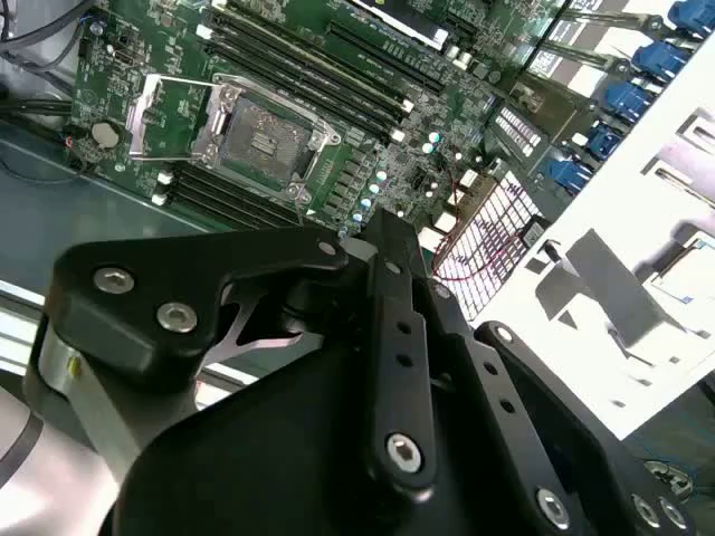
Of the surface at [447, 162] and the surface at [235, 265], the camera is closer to the surface at [235, 265].
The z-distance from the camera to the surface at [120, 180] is 14in.
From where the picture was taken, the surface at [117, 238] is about 13in away.
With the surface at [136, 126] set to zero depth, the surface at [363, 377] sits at -8in.
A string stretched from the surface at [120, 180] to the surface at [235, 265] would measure 13in.
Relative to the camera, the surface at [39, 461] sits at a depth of 15in.
